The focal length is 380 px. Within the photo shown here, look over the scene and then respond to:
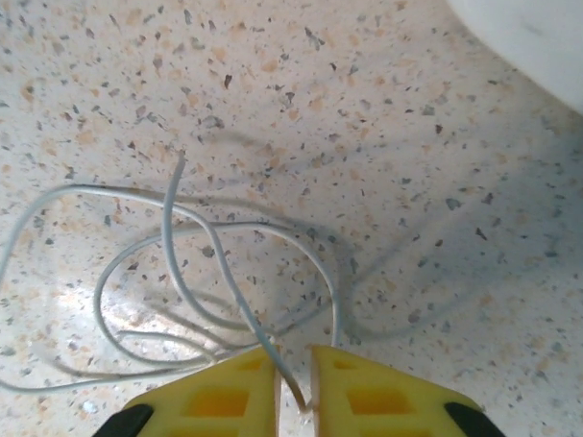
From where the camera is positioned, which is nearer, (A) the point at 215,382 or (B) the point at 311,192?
(A) the point at 215,382

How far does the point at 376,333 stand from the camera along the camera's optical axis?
0.109 meters

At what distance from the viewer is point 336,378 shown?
0.237 ft

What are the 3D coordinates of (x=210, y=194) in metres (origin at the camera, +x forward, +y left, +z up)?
(0.107, 0.023, 0.007)

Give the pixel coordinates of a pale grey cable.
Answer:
(335,300)

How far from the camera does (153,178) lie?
4.22 inches

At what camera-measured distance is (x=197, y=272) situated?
0.109 meters

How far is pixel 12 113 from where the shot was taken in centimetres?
10.7

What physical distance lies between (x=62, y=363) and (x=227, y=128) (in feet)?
0.286

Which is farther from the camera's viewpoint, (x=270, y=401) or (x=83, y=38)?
(x=83, y=38)

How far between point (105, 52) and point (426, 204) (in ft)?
0.326

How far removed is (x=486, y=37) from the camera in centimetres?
9.4

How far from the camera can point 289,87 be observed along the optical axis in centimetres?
10.4

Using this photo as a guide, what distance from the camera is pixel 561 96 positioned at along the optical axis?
92 mm

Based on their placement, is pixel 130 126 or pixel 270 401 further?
pixel 130 126

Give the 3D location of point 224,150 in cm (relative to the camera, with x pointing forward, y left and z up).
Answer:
(10.6, 1.9, 1.9)

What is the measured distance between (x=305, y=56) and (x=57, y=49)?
70 mm

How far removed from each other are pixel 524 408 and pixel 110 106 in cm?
14.9
